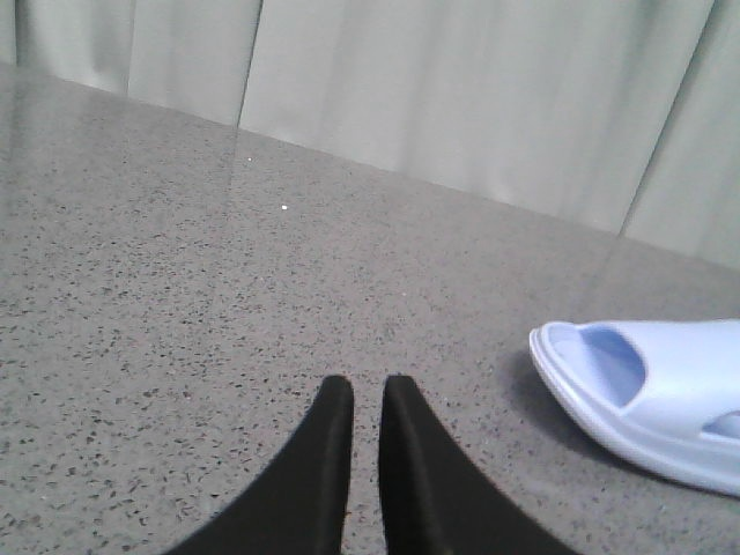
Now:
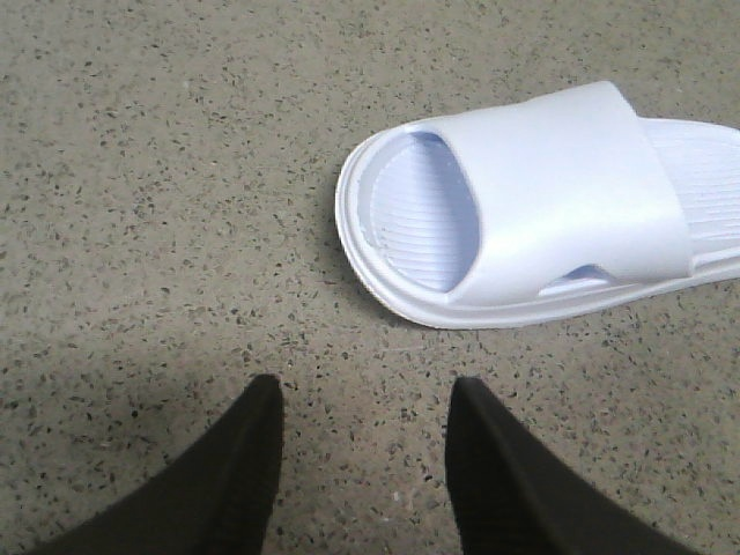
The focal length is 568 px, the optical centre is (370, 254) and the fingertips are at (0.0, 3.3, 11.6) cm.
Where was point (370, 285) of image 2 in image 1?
[559, 383]
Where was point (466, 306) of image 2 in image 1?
[637, 425]
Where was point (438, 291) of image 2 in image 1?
[612, 404]
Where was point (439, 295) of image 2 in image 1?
[614, 407]
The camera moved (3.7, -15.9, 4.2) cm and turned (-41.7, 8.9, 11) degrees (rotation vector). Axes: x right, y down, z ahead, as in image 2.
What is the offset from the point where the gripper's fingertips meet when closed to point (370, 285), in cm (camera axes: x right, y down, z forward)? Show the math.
In image 1: (559, 383)
Lens distortion: small
Without the rotation = (559, 383) rotated by (41.7, -8.9, -11) degrees = (459, -90)
Shift in y = -90 - 285 = -375 px
Pixels from centre = -90 - 254 = -344 px
Depth = (focal length · move down - pixels from centre · move ahead) / shift = (568 · (-15.9) - (-344) · 4.2) / (-375) = (-9031.2 - (-1444.8)) / (-375) = -7586.4 / (-375) = 20.2 cm
Right of the camera = (x - centre x) · depth / focal length = (370 - 370) · 20.2 / 568 = 0.0 cm
Down from the camera = (y - centre y) · depth / focal length = (285 - 254) · 20.2 / 568 = 1.1 cm
From the fingertips = (right, down, depth) - fingertips = (0.0, 1.1, 20.2) - (0.0, 3.3, 11.6) = (0.0, -2.2, 8.6) cm
Between the fingers? no
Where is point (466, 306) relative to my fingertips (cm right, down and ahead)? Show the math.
In image 1: (637, 425)
Lens distortion: small
Without the rotation = (637, 425) rotated by (41.7, -8.9, -11) degrees = (537, -56)
Shift in y = -56 - 306 = -362 px
Pixels from centre = -56 - 254 = -310 px
Depth = (focal length · move down - pixels from centre · move ahead) / shift = (568 · (-15.9) - (-310) · 4.2) / (-362) = (-9031.2 - (-1302)) / (-362) = -7729.2 / (-362) = 21.4 cm
Right of the camera = (x - centre x) · depth / focal length = (466 - 370) · 21.4 / 568 = 3.6 cm
Down from the camera = (y - centre y) · depth / focal length = (306 - 254) · 21.4 / 568 = 2.0 cm
From the fingertips = (right, down, depth) - fingertips = (3.6, 2.0, 21.4) - (0.0, 3.3, 11.6) = (3.6, -1.3, 9.8) cm
Between the fingers? no
